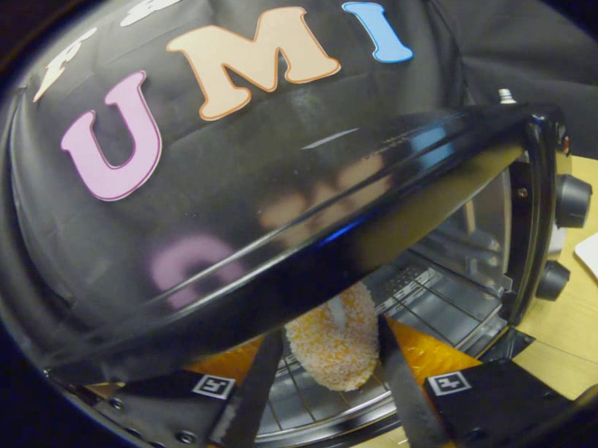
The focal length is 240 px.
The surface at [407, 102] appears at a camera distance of 53 cm.
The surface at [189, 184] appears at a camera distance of 48 cm.
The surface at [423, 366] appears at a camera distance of 7 cm.
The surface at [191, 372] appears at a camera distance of 7 cm.
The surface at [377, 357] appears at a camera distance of 10 cm.
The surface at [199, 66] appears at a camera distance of 39 cm.
